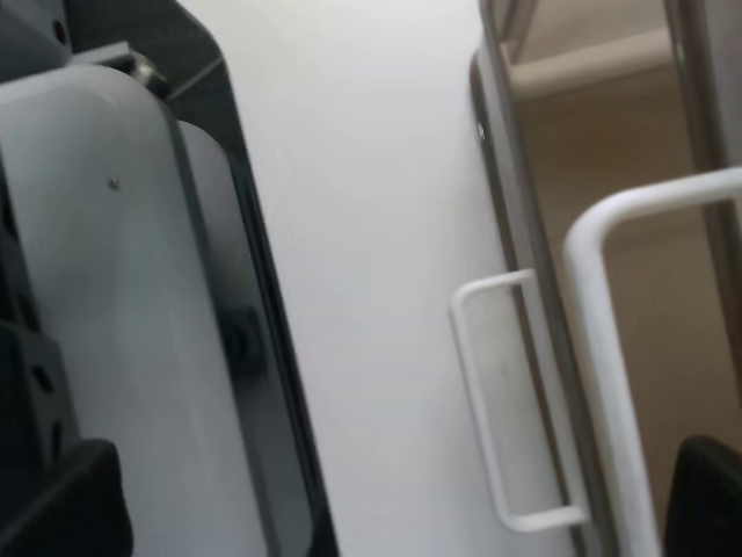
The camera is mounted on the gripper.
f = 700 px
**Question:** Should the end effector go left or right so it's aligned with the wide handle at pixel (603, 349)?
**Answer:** Right, no doubt.

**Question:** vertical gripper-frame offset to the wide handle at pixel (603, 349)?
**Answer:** Nudge it 1.5 centimetres up.

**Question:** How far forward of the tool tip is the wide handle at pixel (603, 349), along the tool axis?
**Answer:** Still 0.8 centimetres.

